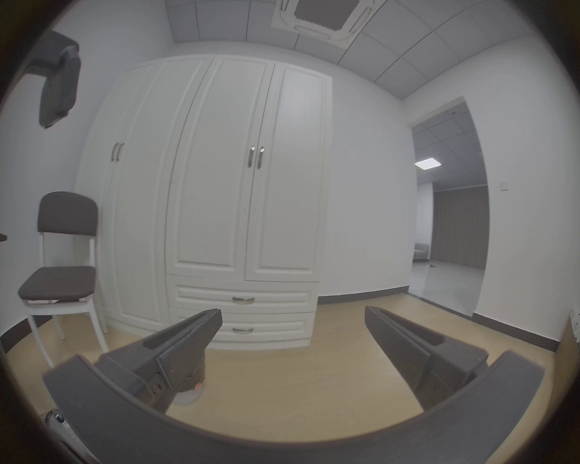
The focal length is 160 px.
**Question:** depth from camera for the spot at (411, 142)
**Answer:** about 169.8 centimetres

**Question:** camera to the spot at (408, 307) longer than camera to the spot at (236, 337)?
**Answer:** yep

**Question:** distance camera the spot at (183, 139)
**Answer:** about 60.6 centimetres

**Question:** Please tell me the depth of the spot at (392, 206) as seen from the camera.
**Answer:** about 161.0 centimetres

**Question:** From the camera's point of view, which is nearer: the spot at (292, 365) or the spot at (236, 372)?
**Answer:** the spot at (236, 372)

